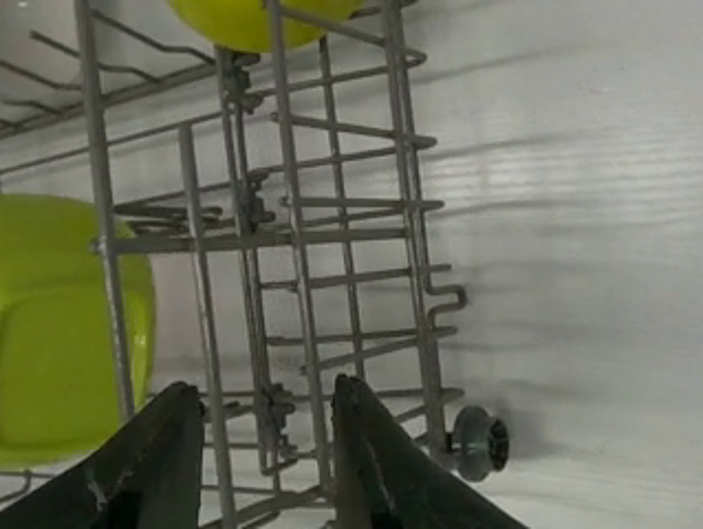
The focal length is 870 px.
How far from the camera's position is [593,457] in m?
0.407

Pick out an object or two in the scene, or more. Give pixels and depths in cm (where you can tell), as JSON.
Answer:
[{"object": "wires", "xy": [250, 219]}, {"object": "held bowl", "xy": [7, 329], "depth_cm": 26.6}]

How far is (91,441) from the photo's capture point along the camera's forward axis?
0.961ft

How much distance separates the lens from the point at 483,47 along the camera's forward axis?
42.0 centimetres

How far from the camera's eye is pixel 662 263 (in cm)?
38.6

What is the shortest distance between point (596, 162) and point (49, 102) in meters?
0.342

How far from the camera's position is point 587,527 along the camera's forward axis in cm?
41.1

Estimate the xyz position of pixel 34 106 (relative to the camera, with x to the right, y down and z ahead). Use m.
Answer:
(-0.207, -0.103, 0.556)

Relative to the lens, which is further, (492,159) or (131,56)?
(131,56)

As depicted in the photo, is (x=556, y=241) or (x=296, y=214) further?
(x=556, y=241)

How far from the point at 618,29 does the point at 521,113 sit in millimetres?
55

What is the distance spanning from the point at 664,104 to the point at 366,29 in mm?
145

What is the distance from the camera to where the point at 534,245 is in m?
0.414

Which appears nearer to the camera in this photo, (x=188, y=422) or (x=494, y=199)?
(x=188, y=422)

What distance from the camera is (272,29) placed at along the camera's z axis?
30.0cm

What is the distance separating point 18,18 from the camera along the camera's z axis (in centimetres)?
46.4

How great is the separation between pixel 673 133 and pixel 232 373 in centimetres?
26.6

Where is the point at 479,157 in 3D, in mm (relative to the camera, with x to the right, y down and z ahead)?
(61, -51, 425)
